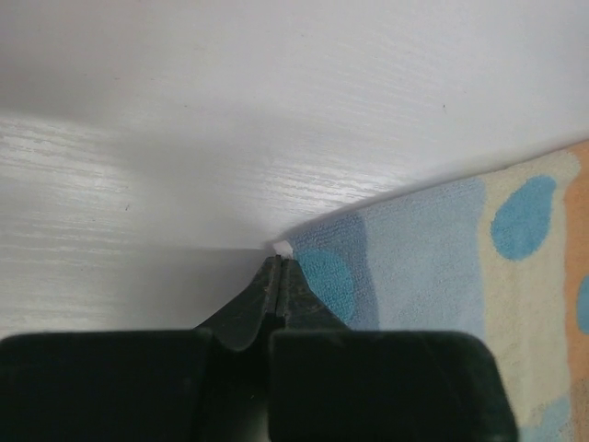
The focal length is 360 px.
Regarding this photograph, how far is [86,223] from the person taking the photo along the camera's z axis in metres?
0.126

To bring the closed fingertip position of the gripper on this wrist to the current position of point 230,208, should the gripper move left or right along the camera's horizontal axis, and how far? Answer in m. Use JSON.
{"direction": "left", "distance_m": 0.020}

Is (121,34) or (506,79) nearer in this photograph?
(121,34)

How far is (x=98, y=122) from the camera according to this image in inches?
4.83

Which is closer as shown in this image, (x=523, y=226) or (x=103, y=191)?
(x=103, y=191)

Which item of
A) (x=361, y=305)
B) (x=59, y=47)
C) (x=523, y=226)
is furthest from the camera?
(x=523, y=226)

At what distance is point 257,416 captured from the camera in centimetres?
6.7

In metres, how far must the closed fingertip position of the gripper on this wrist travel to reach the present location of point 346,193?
0.041

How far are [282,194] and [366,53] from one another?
69 mm

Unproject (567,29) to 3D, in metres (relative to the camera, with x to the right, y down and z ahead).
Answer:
(0.138, -0.101, 0.182)

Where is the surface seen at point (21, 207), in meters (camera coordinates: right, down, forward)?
(-0.092, -0.006, 0.119)

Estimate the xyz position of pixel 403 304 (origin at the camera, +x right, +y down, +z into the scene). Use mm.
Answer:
(50, 37, 168)

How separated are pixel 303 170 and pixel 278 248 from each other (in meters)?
0.033

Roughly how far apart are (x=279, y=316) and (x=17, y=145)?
0.341 feet

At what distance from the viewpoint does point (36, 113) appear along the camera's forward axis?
0.117 m

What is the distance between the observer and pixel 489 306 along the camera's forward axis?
0.611 ft

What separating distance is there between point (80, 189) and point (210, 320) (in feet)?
0.250

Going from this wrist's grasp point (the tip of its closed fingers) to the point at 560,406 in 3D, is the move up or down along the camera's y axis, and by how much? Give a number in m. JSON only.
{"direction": "down", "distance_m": 0.092}

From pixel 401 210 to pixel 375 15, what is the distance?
83 millimetres

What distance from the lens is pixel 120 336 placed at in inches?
1.34

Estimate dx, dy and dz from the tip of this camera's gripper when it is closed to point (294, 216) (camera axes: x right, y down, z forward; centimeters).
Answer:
(0.5, -2.0, 0.1)

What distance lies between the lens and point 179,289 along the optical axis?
140mm

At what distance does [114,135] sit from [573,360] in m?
0.272

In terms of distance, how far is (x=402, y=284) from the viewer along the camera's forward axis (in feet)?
0.548

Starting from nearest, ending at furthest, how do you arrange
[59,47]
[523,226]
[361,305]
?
1. [59,47]
2. [361,305]
3. [523,226]

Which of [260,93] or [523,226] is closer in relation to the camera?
[260,93]

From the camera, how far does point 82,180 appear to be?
4.87 inches
